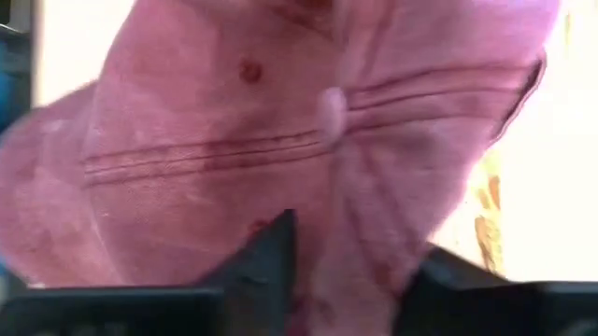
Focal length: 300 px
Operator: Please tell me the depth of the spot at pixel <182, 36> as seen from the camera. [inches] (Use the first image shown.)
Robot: 5.3 inches
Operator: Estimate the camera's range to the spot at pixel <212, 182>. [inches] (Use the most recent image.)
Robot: 5.0 inches
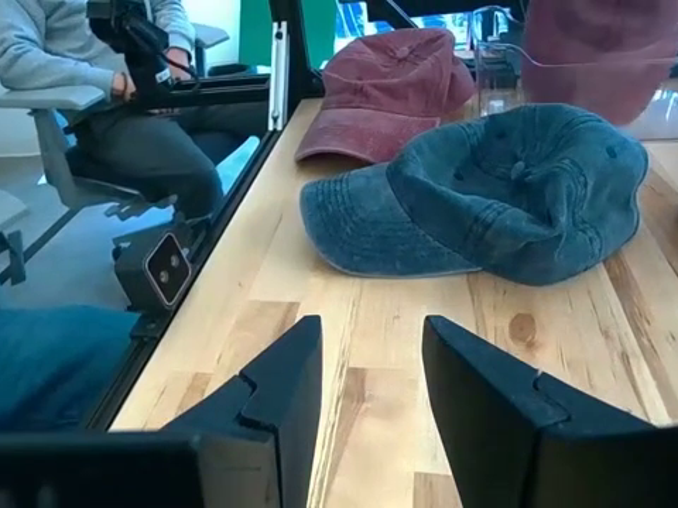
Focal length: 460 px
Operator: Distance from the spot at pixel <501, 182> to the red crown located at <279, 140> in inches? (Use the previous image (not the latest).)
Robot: 4.4 inches
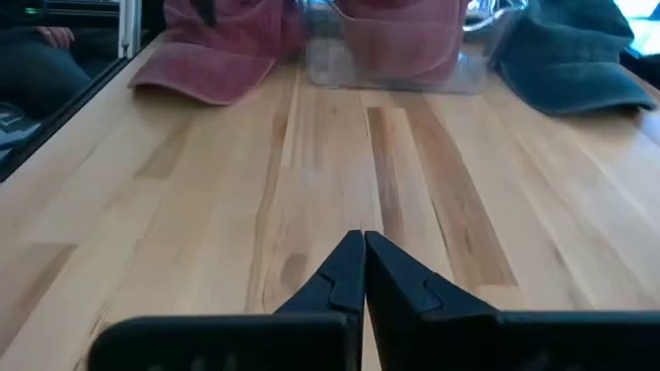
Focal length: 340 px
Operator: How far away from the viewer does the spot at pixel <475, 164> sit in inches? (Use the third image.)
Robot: 12.7 inches
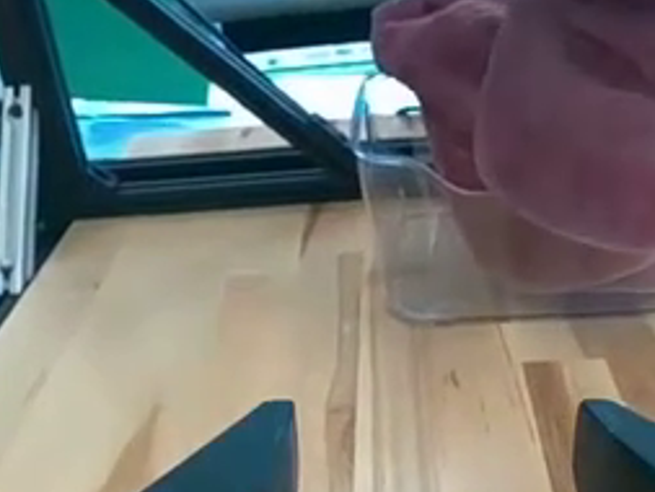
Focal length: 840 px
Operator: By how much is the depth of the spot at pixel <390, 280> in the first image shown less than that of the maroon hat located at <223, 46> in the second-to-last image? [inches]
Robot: 12.4 inches
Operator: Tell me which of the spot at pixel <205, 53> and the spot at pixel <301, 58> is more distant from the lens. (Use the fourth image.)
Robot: The spot at pixel <301, 58>
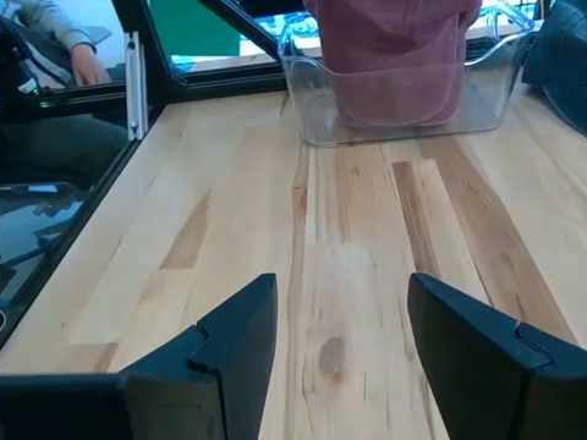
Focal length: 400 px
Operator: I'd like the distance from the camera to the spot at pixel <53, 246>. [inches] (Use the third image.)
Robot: 9.2 inches
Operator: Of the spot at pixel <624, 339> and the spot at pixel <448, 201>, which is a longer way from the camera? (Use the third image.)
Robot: The spot at pixel <448, 201>
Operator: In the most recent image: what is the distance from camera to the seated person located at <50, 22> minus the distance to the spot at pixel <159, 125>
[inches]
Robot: 23.8 inches
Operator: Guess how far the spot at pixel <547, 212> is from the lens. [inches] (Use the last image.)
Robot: 12.8 inches
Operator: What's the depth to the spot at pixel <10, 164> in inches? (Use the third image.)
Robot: 11.5 inches
